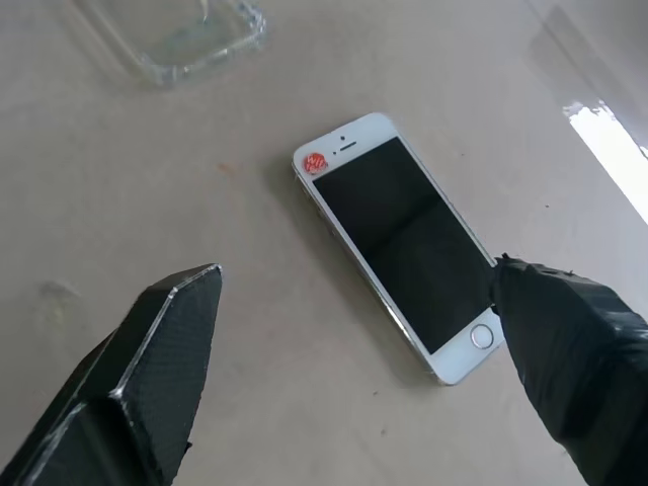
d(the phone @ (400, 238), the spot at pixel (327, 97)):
7.9 cm.
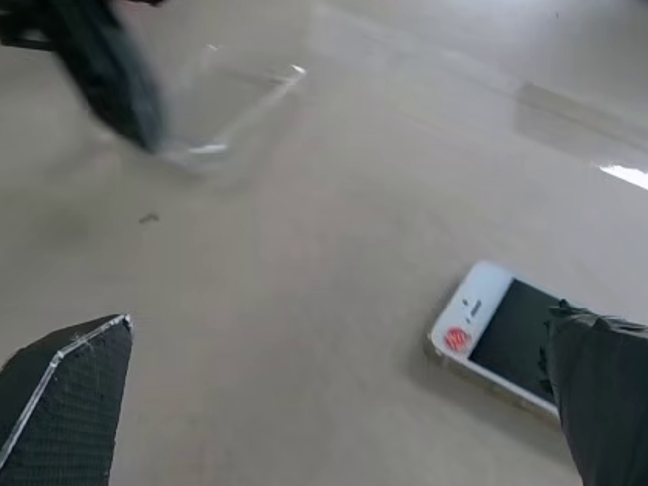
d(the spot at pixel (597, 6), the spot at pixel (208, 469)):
40.4 cm.
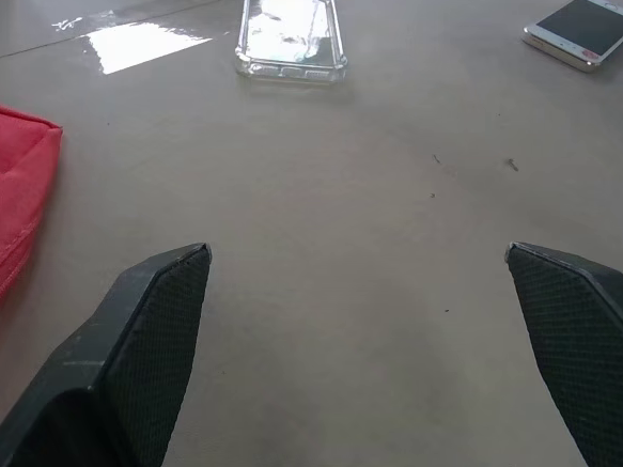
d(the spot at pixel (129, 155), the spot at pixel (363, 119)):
10.7 cm.
